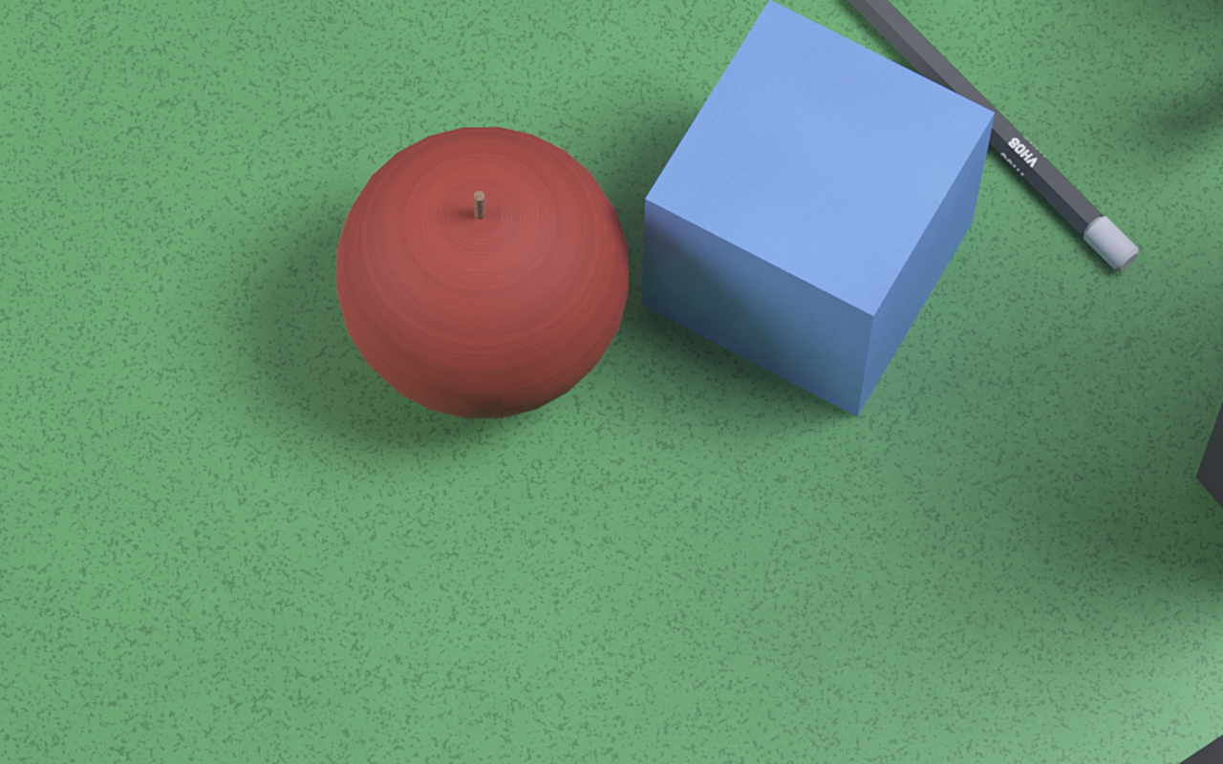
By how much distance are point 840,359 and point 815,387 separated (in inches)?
0.94

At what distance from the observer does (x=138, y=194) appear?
1.077 metres

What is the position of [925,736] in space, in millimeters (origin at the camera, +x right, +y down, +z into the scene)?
(75, 84, 1022)

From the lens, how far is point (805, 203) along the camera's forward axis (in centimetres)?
101.0

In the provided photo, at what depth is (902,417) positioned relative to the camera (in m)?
1.055

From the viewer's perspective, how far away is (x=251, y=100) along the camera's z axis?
1.087m

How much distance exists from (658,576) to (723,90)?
0.118 meters

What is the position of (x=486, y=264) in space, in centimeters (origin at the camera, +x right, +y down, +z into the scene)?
(-2.9, -2.7, 100.0)

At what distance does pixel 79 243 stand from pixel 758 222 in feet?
0.586

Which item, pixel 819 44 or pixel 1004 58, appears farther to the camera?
pixel 1004 58

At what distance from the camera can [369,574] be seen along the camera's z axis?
1037 millimetres

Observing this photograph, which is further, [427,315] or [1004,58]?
[1004,58]

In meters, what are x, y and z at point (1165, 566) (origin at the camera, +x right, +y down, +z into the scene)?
(0.134, 0.045, 1.040)

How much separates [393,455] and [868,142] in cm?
14.0

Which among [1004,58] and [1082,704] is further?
[1004,58]

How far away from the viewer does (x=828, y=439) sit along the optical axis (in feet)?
3.452

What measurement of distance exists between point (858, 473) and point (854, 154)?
83 mm

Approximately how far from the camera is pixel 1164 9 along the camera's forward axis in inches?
43.30

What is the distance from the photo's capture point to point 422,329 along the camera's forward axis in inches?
39.54

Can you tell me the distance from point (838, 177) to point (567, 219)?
65 mm

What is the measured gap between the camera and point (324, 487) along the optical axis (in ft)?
3.432
